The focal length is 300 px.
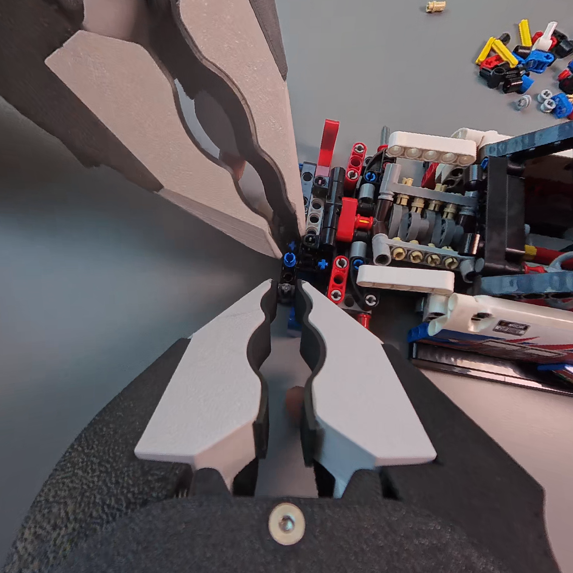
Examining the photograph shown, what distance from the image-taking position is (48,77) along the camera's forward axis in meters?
0.09

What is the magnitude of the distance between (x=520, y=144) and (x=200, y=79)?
0.13 metres

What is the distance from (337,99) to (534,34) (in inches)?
6.15

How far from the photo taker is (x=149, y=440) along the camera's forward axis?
0.209ft

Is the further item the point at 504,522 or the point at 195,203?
the point at 195,203

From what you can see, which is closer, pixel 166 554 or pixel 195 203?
pixel 166 554

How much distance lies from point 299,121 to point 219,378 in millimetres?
179

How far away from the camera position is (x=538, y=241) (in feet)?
0.54

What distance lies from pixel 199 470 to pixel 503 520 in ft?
0.18

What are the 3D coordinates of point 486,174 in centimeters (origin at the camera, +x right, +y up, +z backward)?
(8.6, 4.7, -13.4)

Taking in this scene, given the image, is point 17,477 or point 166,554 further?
point 17,477

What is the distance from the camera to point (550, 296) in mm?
112

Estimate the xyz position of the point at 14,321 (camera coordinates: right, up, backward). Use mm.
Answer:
(-141, -19, -158)

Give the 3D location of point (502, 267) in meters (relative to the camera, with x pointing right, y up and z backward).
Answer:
(0.085, 0.007, -0.120)

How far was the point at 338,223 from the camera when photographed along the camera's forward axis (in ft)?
0.49

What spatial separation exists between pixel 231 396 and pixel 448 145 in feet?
0.47

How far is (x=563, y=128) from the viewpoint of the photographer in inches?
4.94

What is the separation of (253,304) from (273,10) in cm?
10.0

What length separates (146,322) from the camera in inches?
6.32

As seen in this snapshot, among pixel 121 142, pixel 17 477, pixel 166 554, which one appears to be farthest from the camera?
pixel 17 477

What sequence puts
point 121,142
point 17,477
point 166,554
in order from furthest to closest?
point 17,477 > point 121,142 > point 166,554

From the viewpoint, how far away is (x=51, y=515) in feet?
0.17

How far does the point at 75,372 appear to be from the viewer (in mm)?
151
